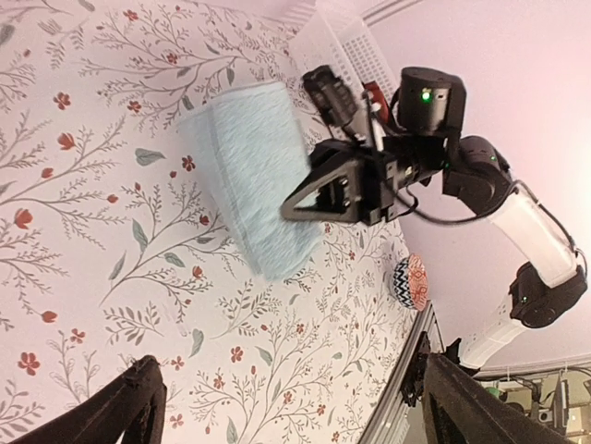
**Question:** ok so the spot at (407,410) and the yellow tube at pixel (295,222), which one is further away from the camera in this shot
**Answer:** not found

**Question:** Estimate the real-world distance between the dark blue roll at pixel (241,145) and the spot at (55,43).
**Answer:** no dark blue roll visible

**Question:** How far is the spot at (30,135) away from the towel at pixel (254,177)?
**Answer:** approx. 7.5 in

